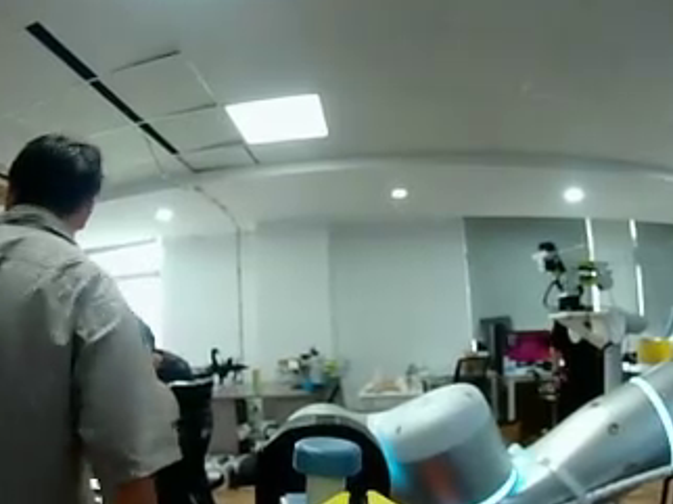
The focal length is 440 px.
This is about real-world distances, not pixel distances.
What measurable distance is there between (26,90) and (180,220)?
269.6 cm

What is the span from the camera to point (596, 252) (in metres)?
4.950

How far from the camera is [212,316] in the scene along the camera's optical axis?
494.2cm

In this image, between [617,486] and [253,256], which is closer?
[617,486]

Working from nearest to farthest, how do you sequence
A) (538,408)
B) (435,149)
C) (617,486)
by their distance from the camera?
1. (617,486)
2. (435,149)
3. (538,408)

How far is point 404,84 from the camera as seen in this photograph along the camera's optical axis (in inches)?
100.81

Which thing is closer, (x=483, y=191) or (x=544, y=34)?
(x=544, y=34)

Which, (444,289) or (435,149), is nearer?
(435,149)

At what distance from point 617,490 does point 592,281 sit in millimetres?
1827

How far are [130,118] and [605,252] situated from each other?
5335mm

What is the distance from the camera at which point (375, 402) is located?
317.0cm

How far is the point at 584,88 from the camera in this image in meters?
2.394

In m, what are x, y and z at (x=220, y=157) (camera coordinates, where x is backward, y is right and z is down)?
(-3.432, -0.920, -0.774)

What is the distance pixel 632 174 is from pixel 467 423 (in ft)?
13.573

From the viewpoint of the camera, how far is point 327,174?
12.133ft

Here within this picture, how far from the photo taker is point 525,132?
312.1 centimetres

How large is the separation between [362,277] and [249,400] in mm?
2010

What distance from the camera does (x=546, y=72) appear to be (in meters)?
2.285

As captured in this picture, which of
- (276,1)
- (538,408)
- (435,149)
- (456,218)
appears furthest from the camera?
(456,218)

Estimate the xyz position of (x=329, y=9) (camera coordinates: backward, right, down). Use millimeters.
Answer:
(-1853, -45, -1143)

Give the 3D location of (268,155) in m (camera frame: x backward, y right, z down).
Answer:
(-3.480, -0.539, -0.780)

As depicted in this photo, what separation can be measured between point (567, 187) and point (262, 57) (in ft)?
10.496

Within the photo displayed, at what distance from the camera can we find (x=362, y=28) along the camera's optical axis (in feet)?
6.606
